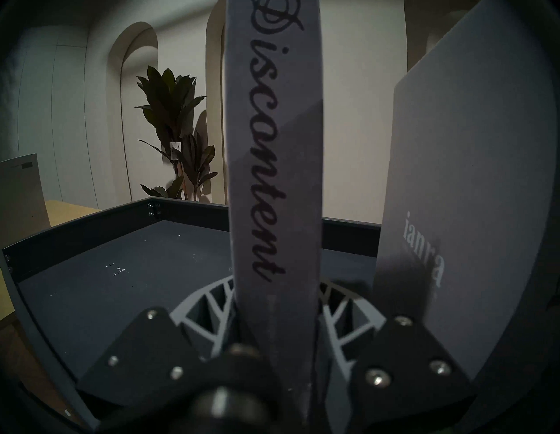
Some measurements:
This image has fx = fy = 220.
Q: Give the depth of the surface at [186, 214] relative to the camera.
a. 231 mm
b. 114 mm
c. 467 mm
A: c. 467 mm
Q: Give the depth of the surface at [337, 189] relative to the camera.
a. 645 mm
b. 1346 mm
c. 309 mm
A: b. 1346 mm
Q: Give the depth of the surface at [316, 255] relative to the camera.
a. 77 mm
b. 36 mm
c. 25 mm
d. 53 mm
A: a. 77 mm
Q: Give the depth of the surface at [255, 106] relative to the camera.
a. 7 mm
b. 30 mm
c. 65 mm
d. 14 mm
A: c. 65 mm
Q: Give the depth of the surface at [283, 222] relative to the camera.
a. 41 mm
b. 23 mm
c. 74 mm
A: c. 74 mm
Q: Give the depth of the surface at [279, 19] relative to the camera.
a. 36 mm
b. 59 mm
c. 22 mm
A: b. 59 mm
